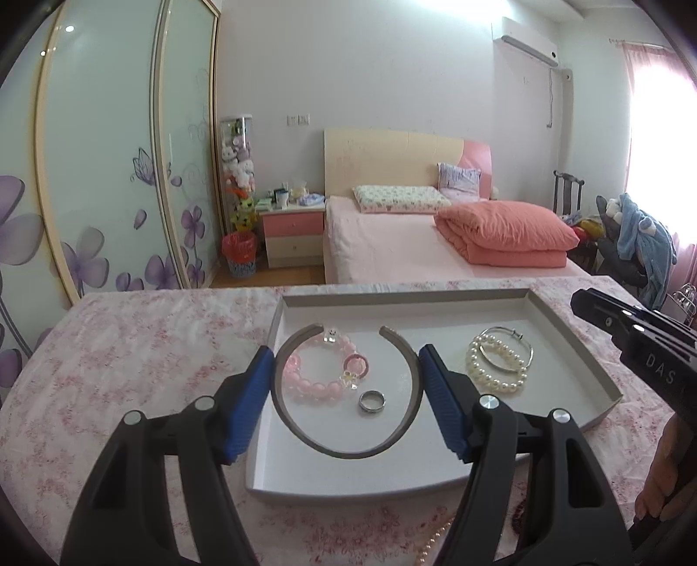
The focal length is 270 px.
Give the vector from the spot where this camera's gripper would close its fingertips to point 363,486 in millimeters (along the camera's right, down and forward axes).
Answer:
(11, 104, 15)

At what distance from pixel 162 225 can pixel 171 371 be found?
1325mm

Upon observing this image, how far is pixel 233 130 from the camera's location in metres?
1.61

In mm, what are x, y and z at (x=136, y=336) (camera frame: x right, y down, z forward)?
(-273, 67, 262)

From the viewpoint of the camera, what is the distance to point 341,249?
1258mm

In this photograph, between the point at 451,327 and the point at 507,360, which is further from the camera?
the point at 451,327

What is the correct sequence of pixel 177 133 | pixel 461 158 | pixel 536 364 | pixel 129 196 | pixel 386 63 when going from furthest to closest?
pixel 461 158, pixel 386 63, pixel 177 133, pixel 129 196, pixel 536 364

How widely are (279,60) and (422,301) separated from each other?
2231mm

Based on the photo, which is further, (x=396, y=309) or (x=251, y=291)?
(x=251, y=291)

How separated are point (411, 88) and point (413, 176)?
2.608 ft

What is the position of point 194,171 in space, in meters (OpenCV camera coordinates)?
(-1.033, -0.758, 1.476)

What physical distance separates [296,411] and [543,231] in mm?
1351

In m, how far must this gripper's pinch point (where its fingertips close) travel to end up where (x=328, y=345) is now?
0.14

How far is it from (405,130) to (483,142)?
78.8 centimetres

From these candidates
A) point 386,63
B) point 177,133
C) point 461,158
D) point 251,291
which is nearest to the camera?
point 251,291

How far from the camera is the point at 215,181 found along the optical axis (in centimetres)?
185.5

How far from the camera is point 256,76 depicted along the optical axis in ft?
5.08

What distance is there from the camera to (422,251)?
1.24m

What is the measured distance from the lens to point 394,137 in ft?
6.18

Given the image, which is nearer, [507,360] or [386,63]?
[507,360]

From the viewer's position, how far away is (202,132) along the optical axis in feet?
4.96

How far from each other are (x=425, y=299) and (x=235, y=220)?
6.425ft

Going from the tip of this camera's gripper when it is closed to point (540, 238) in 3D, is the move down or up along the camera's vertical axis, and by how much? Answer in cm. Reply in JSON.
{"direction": "up", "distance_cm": 25.4}

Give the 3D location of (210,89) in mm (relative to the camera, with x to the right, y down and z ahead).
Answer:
(-1069, -1520, 1475)

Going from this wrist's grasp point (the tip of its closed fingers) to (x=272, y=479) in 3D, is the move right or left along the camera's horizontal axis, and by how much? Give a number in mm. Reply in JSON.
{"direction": "left", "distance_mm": 52}

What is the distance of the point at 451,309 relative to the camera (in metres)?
0.31

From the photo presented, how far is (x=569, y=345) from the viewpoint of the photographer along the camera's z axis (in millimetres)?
226
